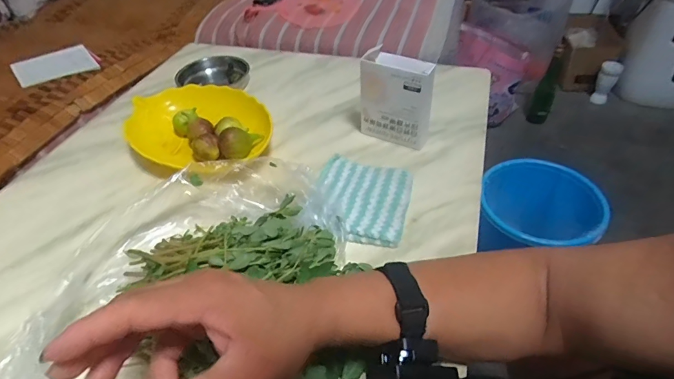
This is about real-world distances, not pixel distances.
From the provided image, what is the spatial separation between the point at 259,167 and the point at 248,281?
0.257 metres

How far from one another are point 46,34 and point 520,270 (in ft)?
4.879

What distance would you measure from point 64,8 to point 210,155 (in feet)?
4.401

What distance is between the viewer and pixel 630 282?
0.276m

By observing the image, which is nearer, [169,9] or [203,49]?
[203,49]

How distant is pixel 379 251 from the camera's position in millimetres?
452

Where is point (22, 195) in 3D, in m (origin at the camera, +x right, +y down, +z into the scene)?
(-0.426, 0.008, 0.546)

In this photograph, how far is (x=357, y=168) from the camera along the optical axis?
534 millimetres

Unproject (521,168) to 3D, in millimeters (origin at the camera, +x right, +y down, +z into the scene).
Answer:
(431, -49, 942)

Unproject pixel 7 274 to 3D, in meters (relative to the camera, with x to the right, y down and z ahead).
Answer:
(-0.370, 0.096, 0.452)

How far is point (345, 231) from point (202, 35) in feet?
3.623

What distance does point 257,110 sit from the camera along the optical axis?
0.595 metres

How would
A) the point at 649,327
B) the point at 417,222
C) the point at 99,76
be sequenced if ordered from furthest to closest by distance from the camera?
the point at 99,76 > the point at 417,222 > the point at 649,327

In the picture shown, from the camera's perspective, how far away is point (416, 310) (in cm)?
30.6

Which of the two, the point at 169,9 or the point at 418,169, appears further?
the point at 169,9

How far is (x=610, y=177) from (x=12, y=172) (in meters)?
1.760

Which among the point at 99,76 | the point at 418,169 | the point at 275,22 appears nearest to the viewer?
the point at 418,169

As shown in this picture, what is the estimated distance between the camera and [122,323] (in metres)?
0.227

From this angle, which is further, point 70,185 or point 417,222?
point 70,185

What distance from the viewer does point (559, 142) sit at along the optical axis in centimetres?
148.3

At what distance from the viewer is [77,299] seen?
1.369 ft

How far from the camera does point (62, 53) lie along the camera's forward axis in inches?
43.68

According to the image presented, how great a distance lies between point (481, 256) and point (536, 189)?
62.7cm
